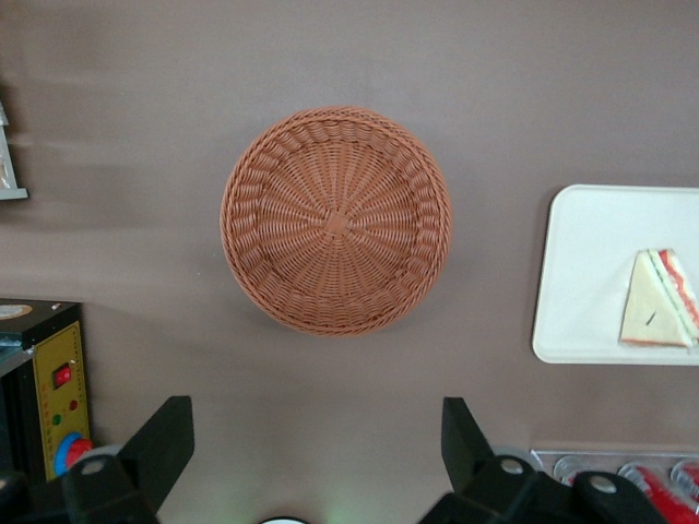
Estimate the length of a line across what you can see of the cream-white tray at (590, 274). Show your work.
Physical span ~ 26.9 cm
Opposite edges: (615, 363), (618, 186)
Span in pixels = sqrt((618 - 615)**2 + (363 - 186)**2) = 177 px
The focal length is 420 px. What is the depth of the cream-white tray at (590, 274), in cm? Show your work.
Depth = focal length * physical span / span in pixels = 420 * 26.9 / 177 = 63.8 cm
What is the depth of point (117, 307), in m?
0.614
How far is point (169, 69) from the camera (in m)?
0.543
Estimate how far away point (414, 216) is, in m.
0.577
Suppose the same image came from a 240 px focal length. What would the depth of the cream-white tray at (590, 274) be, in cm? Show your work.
Depth = focal length * physical span / span in pixels = 240 * 26.9 / 177 = 36.5 cm
